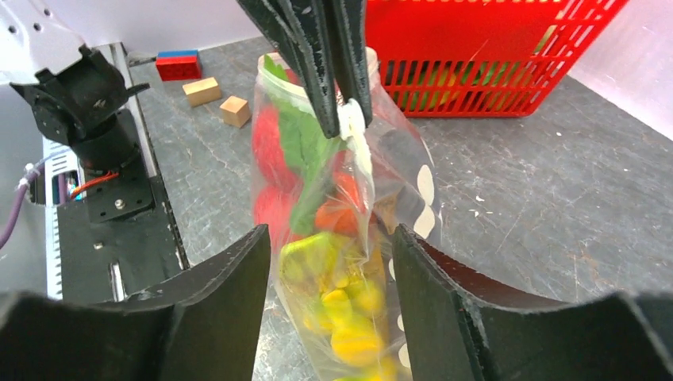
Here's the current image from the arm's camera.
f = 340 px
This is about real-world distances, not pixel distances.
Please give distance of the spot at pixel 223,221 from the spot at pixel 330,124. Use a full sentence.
The spot at pixel 330,124 lies at a distance from the spot at pixel 223,221 of about 304 mm.
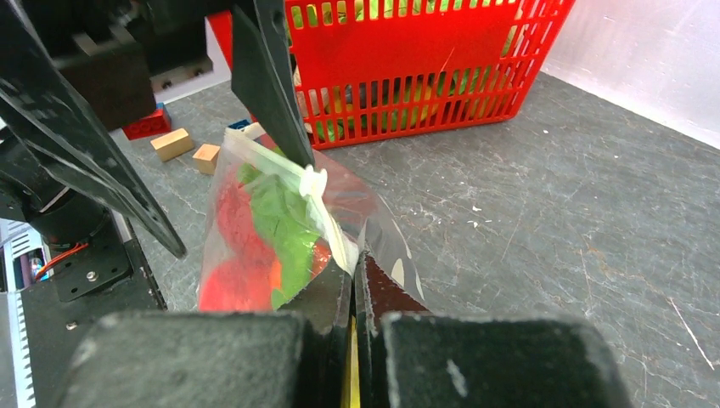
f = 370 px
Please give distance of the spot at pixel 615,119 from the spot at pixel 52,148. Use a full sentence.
The spot at pixel 52,148 lies at a distance from the spot at pixel 615,119 of about 678 mm.
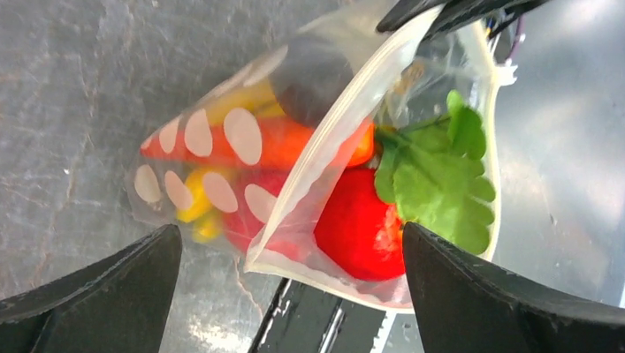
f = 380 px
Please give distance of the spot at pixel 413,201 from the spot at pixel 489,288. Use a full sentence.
The spot at pixel 489,288 lies at a distance from the spot at pixel 413,201 of about 142 mm.
